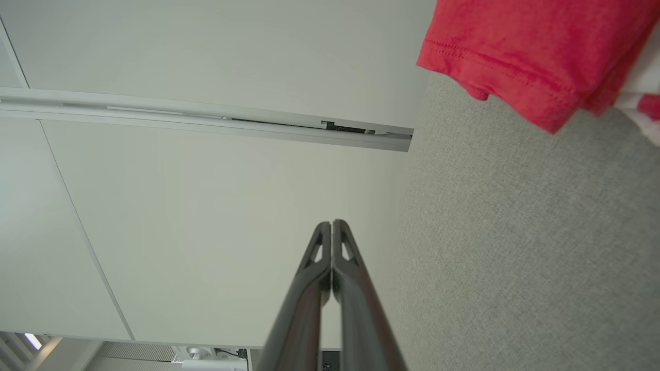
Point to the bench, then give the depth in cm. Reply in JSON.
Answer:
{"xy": [515, 257], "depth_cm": 16.4}

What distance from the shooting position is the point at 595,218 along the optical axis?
0.12 meters

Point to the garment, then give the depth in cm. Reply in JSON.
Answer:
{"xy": [510, 51], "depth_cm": 12.4}

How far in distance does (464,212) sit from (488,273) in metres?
0.06

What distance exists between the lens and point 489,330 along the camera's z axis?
179 mm

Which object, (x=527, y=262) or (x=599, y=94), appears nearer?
(x=599, y=94)

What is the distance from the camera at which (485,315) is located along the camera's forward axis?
0.606ft

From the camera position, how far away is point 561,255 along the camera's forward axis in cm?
13.3

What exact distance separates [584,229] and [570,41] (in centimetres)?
9.0

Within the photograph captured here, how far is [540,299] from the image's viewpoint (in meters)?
0.14

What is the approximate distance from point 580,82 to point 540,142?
6.6 cm

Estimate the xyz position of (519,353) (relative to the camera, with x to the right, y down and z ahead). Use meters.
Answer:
(0.119, 0.104, 0.152)

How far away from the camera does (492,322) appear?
0.18 meters

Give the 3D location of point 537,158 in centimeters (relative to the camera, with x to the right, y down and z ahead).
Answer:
(13.1, -1.7, 15.5)

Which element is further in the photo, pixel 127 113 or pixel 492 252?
pixel 127 113

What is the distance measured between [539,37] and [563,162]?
0.231 ft

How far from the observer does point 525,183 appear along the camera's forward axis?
163 mm

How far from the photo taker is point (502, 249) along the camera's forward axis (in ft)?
0.58

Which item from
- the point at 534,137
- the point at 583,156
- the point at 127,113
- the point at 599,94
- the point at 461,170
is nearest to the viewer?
the point at 599,94
